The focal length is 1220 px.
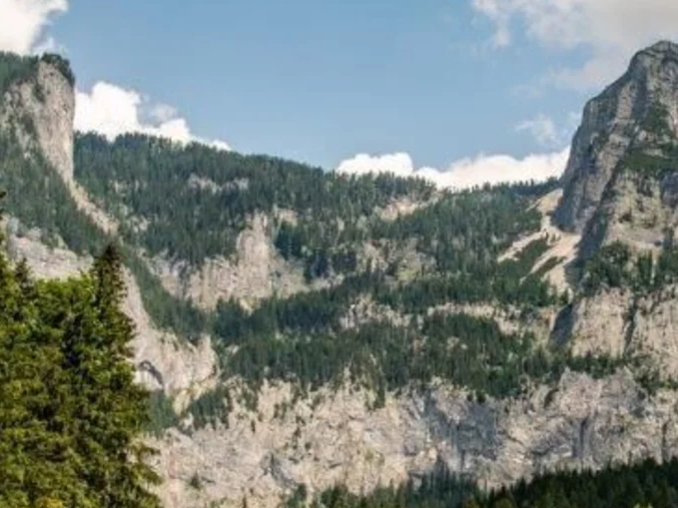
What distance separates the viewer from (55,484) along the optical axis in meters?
36.2

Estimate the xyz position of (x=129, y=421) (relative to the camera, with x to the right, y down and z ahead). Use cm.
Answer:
(-686, 556, 4163)

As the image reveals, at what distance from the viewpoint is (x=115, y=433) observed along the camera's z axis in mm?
40786

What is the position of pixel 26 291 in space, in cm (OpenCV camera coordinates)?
(-1075, 132, 4403)

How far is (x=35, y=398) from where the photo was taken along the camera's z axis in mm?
36287

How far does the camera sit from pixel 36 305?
4176 cm

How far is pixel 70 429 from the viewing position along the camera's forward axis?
38.8 metres

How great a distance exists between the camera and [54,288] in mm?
42052

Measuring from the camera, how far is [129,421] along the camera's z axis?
1639 inches

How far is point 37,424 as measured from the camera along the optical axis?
36.2 metres

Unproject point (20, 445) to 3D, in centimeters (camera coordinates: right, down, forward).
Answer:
(-879, 535, 3537)

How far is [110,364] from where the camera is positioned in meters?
41.4
